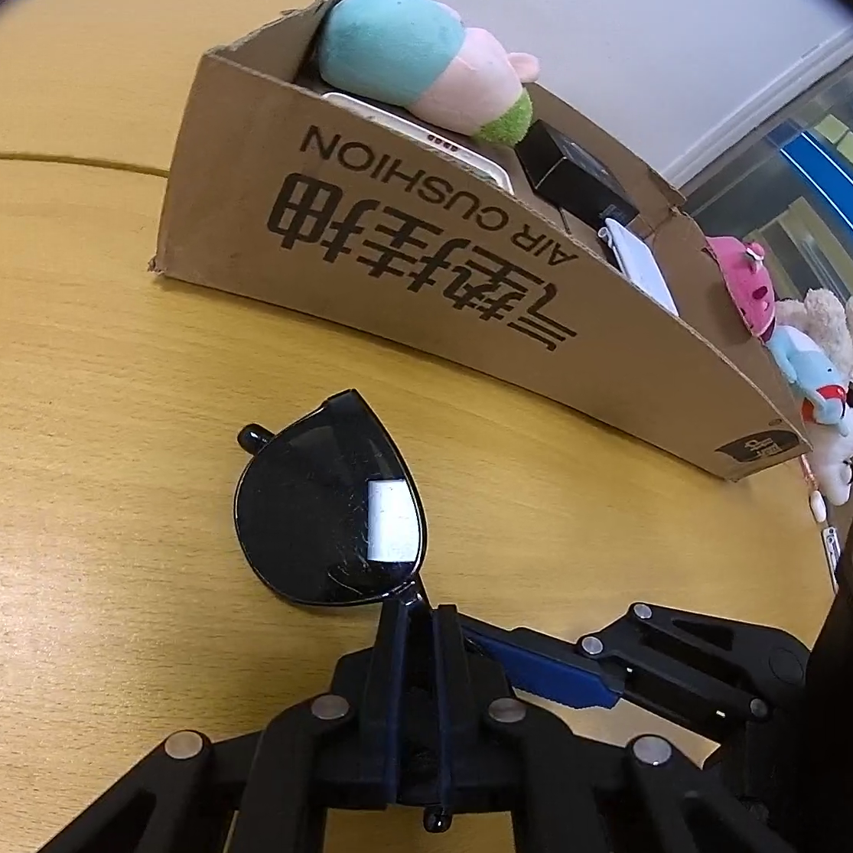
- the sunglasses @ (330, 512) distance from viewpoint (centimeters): 13
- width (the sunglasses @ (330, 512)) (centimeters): 5
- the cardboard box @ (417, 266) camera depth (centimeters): 15
